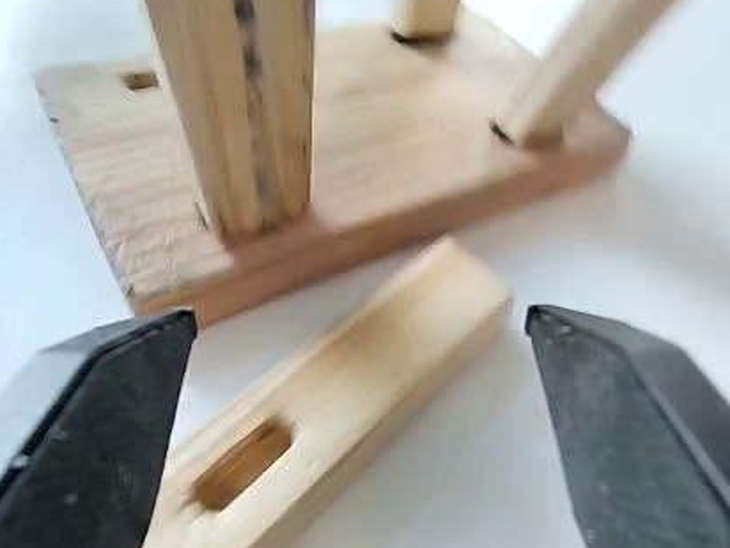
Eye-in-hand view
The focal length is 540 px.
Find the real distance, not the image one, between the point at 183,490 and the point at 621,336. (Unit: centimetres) 10.0
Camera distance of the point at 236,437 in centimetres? 13.3
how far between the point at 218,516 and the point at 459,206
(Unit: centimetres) 14.3
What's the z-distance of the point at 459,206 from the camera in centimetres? 21.4
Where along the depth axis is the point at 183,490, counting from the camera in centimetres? 12.4
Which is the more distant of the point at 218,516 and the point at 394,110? point at 394,110
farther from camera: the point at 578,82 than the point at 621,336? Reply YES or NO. YES
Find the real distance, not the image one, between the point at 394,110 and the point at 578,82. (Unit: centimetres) 7.4
